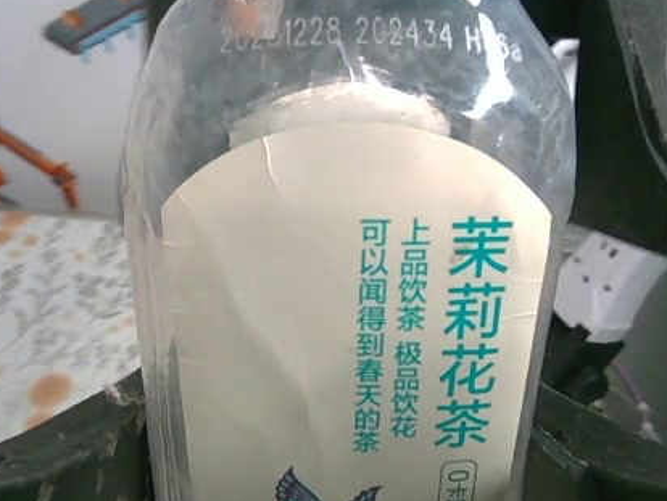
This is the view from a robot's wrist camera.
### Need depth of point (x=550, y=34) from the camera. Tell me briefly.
Point (x=550, y=34) has a depth from the camera of 17.9cm.

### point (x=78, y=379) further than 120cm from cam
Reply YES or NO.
NO

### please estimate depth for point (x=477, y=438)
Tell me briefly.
Looking through the camera, point (x=477, y=438) is about 7.6cm away.

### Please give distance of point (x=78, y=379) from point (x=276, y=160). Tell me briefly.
distance from point (x=78, y=379) to point (x=276, y=160) is roughly 61.8cm

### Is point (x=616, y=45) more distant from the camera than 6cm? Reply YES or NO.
YES

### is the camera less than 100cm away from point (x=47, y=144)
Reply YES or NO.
YES

